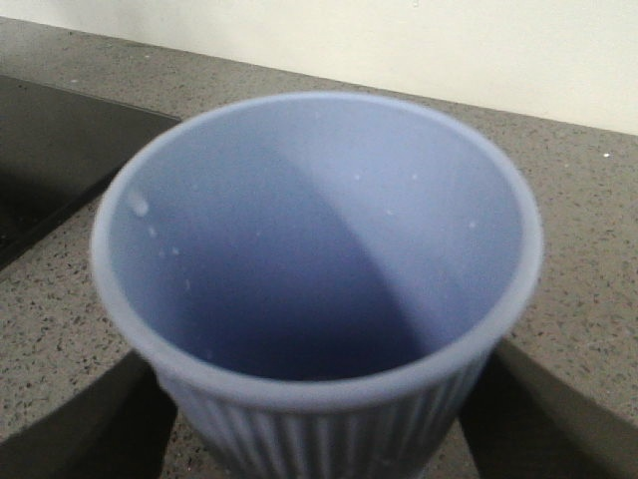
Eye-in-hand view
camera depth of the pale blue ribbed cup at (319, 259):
145 mm
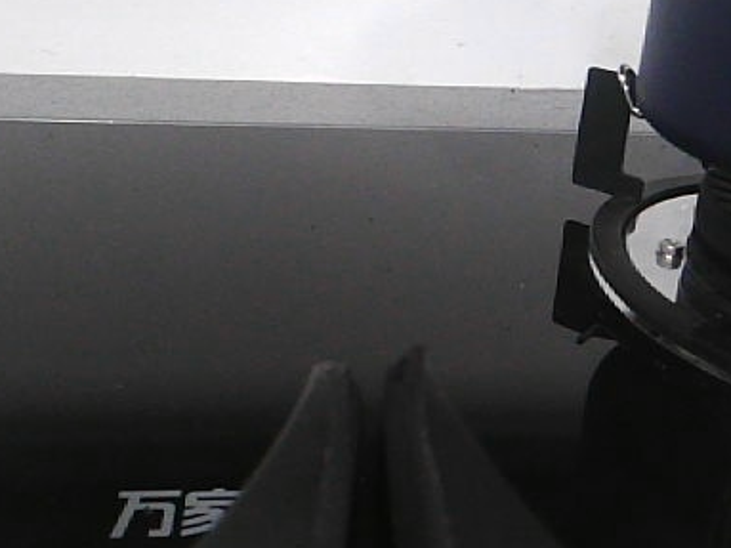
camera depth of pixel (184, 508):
235 mm
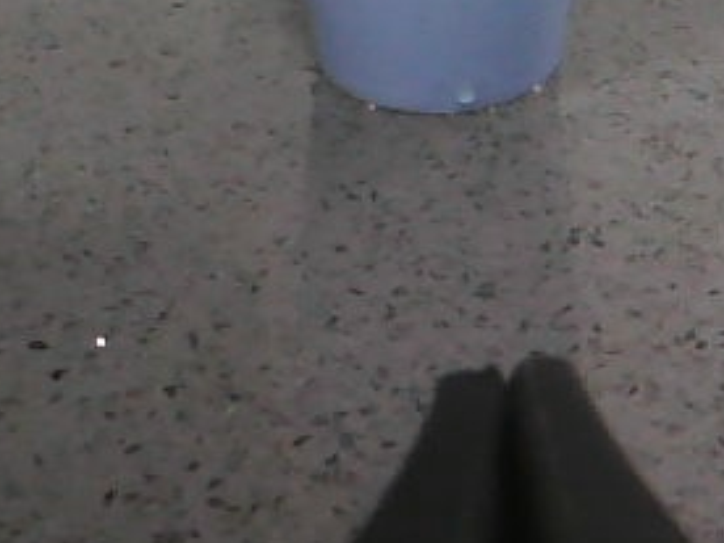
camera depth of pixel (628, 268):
231 mm
